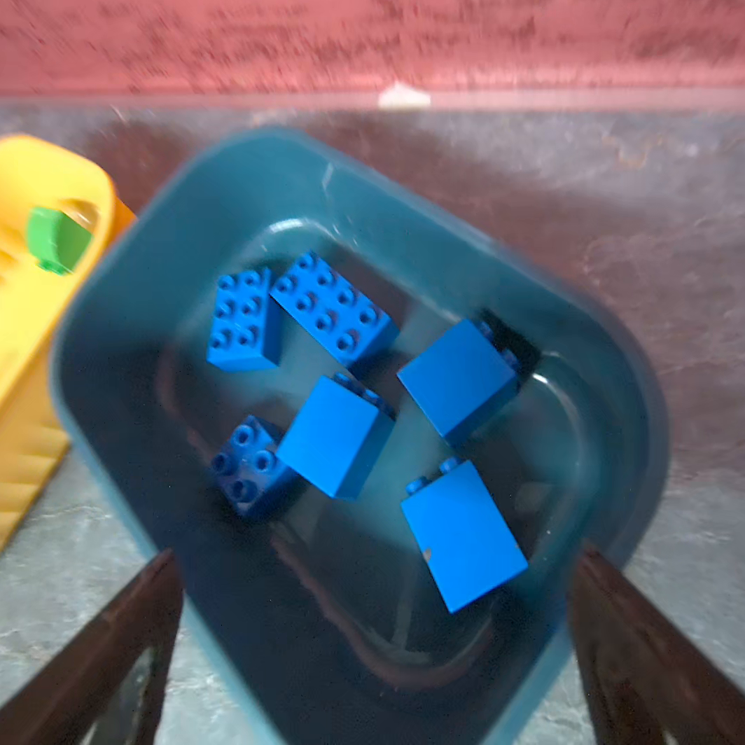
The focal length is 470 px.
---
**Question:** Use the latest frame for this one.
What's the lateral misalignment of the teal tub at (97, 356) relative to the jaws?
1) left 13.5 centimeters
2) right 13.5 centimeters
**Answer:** 1) left 13.5 centimeters

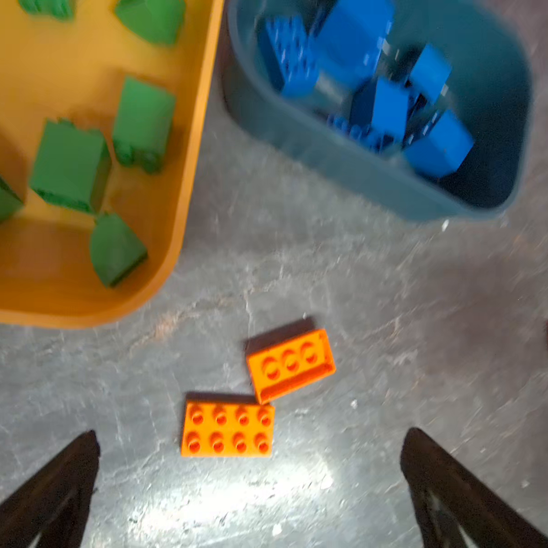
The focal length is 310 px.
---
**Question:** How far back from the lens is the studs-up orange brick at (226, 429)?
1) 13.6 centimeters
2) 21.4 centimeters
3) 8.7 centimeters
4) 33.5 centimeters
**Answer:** 2) 21.4 centimeters

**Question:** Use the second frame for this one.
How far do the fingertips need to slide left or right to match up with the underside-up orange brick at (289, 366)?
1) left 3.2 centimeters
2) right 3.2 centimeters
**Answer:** 2) right 3.2 centimeters

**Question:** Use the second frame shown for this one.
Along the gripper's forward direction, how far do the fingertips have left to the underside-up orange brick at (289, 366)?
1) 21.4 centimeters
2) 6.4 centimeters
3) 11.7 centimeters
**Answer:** 3) 11.7 centimeters

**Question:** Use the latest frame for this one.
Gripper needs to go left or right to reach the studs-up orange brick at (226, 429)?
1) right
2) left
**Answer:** 2) left

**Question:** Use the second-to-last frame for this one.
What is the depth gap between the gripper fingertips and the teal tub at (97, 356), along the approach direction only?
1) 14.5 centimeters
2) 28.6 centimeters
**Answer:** 1) 14.5 centimeters

